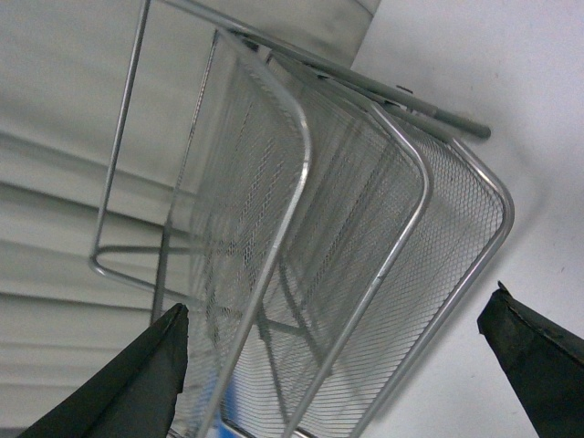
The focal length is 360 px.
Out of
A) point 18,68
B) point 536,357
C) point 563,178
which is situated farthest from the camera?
point 18,68

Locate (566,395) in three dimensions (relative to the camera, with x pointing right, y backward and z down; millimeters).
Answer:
(57, -74, 36)

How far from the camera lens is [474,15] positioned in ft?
1.163

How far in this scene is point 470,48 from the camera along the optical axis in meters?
0.347

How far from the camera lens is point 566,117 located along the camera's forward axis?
0.817ft

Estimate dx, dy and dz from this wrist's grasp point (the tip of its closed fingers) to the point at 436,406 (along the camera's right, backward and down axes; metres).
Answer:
(0.100, -0.169, 0.114)

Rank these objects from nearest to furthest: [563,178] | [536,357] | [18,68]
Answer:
1. [536,357]
2. [563,178]
3. [18,68]

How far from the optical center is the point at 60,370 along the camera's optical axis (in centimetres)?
62.9

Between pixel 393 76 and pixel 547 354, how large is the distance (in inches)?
16.95

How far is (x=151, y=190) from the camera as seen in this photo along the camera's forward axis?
0.511 meters

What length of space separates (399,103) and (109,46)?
1.094ft

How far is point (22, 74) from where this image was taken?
15.46 inches

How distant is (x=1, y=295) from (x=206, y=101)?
0.408 m

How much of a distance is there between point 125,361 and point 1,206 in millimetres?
503

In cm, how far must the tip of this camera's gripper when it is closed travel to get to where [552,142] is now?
24.4

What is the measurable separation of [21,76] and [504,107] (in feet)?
1.589

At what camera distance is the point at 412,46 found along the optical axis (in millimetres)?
429

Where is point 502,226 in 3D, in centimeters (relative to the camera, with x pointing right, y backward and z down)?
(12.7, -21.9, 0.2)

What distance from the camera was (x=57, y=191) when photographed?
0.468m

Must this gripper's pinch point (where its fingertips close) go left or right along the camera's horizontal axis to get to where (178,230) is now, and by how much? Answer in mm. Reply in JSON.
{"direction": "left", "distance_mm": 163}

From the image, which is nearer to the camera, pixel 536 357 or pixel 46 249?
pixel 536 357

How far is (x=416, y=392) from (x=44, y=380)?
0.646 meters

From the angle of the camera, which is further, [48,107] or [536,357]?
[48,107]

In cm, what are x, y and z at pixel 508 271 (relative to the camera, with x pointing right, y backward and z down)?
(15.1, -25.1, 3.4)

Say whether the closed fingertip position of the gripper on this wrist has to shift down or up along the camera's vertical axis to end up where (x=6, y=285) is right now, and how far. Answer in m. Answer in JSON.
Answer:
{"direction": "down", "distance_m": 0.066}

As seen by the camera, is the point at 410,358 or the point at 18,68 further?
the point at 18,68

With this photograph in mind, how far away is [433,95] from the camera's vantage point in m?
0.374
